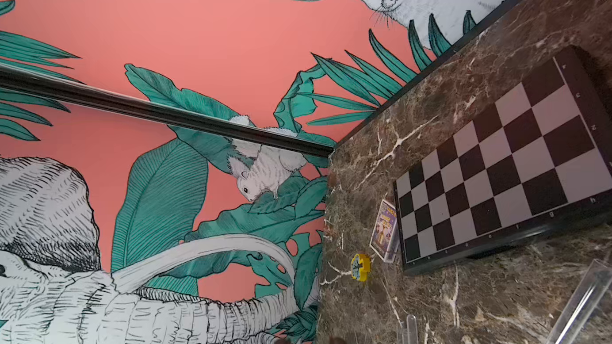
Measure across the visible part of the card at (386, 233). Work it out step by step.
Real span ≈ 9.2 cm
Opposite edges: (380, 259), (394, 205)
Span in the image = sqrt((394 - 380)^2 + (259 - 205)^2) = 56 px
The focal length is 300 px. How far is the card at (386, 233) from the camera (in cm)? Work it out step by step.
Depth = focal length * real span / span in the image = 300 * 9.2 / 56 = 49.3 cm
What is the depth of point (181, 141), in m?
0.824
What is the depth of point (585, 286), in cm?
25.3
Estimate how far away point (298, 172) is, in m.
0.914
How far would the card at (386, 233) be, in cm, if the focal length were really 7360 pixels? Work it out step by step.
Depth = focal length * real span / span in the image = 7360 * 9.2 / 56 = 1209.1 cm
